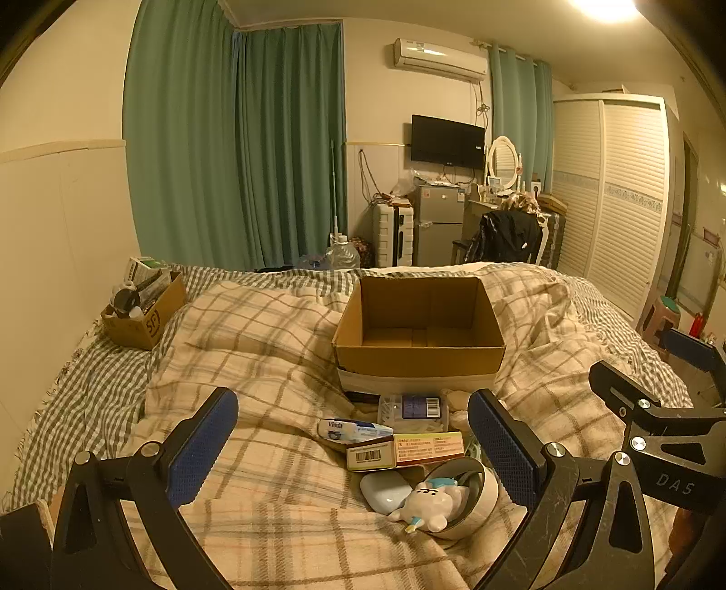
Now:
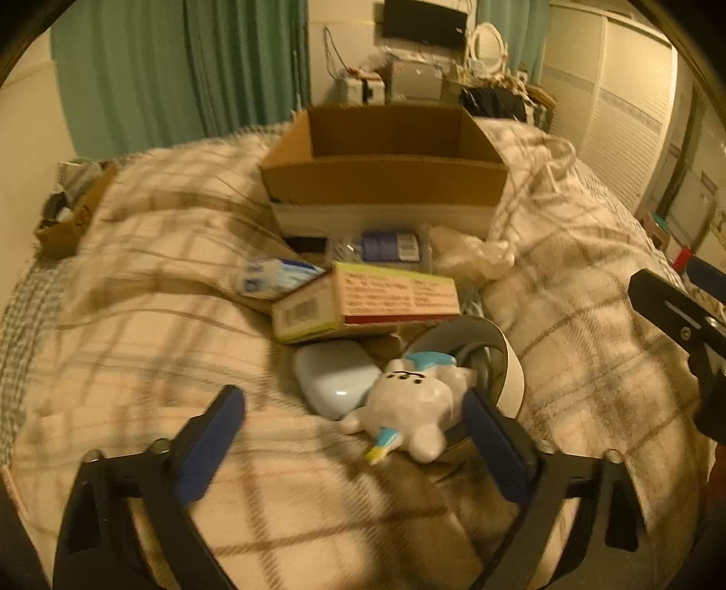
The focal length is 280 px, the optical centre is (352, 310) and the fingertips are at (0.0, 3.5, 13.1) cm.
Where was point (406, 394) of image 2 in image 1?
[427, 500]
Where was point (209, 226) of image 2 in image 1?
[290, 379]
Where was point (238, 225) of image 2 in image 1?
[311, 379]
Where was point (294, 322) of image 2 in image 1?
[363, 461]
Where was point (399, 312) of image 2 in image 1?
[426, 457]
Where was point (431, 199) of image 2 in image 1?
[451, 373]
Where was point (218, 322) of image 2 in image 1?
[312, 456]
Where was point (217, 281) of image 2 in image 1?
[309, 429]
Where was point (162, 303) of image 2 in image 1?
[268, 437]
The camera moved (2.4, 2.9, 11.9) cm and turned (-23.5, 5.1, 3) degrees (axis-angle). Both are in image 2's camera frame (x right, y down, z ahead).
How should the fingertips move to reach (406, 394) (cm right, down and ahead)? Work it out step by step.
Match in image 1: (427, 500)
Lens distortion: too large to triangulate
Depth by eye ≈ 11.8 cm
Right of the camera ≈ 2.4 cm
Down from the camera ≈ 3.7 cm
Offset = (right, down, depth) - fingertips = (2.4, 3.7, 11.8) - (0.0, 3.5, 13.1) = (2.4, 0.2, -1.3) cm
If I closed now, would that point be between the fingertips? maybe
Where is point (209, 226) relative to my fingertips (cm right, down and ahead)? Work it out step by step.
Match in image 1: (290, 379)
Lens distortion: too large to triangulate
Depth by eye ≈ 23.5 cm
Right of the camera ≈ -13.6 cm
Down from the camera ≈ -8.1 cm
Offset = (right, down, depth) - fingertips = (-13.6, -8.1, 23.5) - (0.0, 3.5, 13.1) = (-13.6, -11.6, 10.4) cm
If I closed now, would that point be between the fingertips? no
